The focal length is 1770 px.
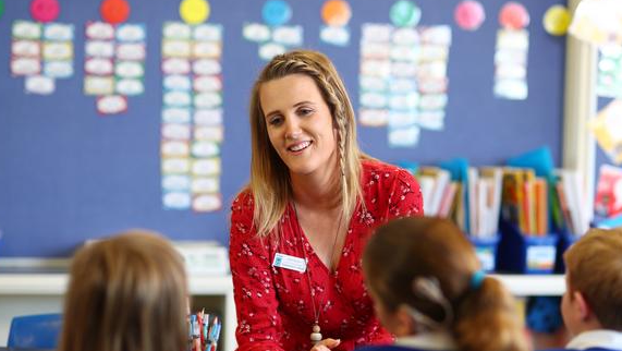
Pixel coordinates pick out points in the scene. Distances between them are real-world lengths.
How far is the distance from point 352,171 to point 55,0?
118 inches

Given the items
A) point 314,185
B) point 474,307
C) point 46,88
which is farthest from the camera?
point 46,88

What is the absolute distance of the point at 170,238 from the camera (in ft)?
23.3

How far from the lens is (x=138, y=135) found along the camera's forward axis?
23.0 feet

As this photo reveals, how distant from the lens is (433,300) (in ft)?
8.39

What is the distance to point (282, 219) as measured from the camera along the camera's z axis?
4.22 meters

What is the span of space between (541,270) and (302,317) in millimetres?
2872

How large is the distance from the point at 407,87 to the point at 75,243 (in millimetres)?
1497

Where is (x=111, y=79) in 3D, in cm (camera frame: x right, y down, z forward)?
(-78, -38, 695)

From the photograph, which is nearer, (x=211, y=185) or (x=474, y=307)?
(x=474, y=307)

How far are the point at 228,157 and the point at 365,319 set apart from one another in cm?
305

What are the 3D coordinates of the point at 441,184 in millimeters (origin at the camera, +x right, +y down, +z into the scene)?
(510, 36, 6891)

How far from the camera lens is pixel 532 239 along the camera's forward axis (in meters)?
6.82

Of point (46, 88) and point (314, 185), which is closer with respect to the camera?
point (314, 185)

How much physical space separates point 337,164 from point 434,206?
2.67 meters

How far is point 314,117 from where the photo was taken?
13.2 feet

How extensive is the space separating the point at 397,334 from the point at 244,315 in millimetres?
1321

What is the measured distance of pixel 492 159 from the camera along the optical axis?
742cm

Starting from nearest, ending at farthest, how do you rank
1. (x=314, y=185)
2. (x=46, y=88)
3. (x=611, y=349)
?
(x=611, y=349)
(x=314, y=185)
(x=46, y=88)

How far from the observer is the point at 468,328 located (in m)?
2.49

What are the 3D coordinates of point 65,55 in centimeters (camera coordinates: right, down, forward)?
(-96, -47, 692)

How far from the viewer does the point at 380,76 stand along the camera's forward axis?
23.7 feet
